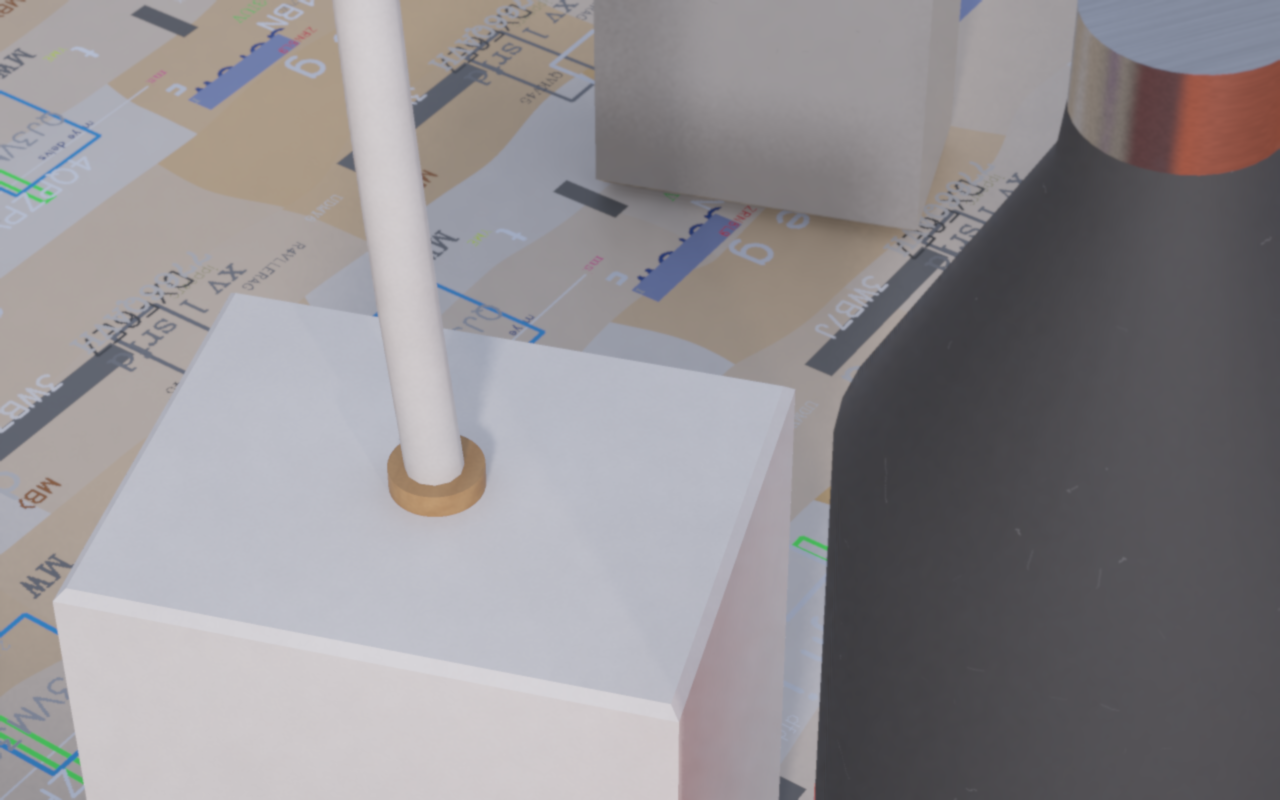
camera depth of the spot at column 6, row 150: 91.7 centimeters
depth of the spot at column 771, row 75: 85.9 centimeters
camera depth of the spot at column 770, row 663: 65.4 centimeters
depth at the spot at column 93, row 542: 58.8 centimeters
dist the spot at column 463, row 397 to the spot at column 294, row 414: 3.3 centimeters
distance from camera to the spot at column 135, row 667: 58.5 centimeters
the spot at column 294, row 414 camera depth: 61.5 centimeters
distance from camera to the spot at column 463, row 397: 61.9 centimeters
